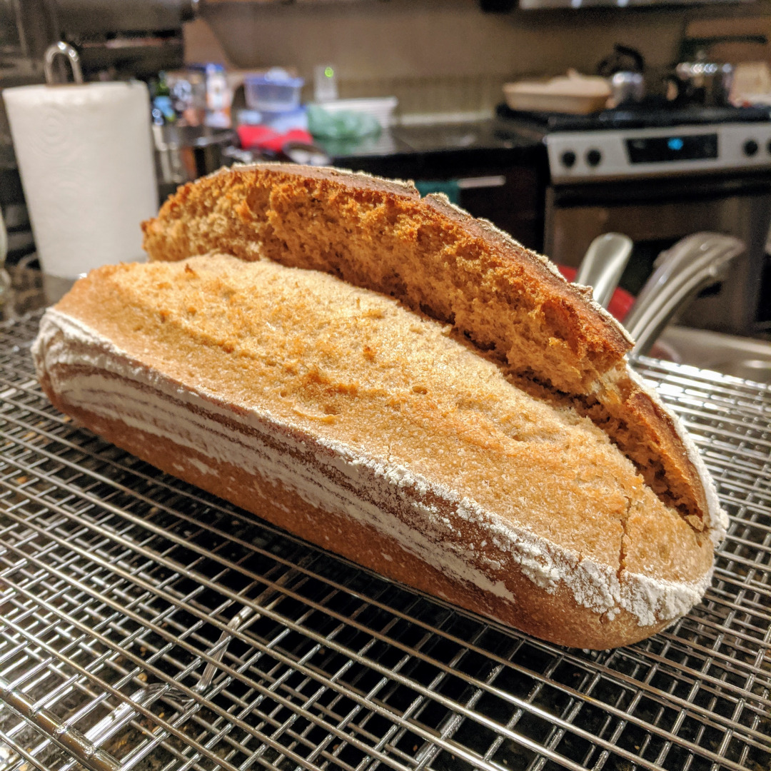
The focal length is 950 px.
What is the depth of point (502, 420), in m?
0.330
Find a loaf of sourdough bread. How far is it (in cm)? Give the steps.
Location: (394, 403)
Endpoints: (98, 269), (709, 551)
Size in the image = √((709 − 98)² + (551 − 269)²) = 673 px
Actual size ≈ 24.0 cm
Depth = focal length × actual size / size in the image = 950 × 24.0 / 673 = 33.9 cm
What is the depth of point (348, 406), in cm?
33.6
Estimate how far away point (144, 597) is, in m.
0.334
